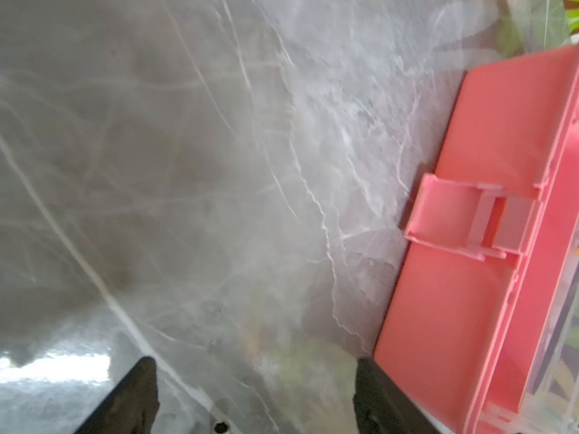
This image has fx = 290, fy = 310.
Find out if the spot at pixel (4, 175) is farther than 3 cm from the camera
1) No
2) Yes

2) Yes

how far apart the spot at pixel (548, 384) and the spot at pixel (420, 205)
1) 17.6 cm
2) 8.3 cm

1) 17.6 cm

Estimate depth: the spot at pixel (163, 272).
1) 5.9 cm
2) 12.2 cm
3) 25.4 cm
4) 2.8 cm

2) 12.2 cm

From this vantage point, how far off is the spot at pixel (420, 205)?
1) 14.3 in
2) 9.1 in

2) 9.1 in

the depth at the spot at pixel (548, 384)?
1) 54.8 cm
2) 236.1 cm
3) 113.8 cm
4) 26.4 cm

4) 26.4 cm

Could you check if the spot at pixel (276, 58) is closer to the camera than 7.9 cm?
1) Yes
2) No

2) No

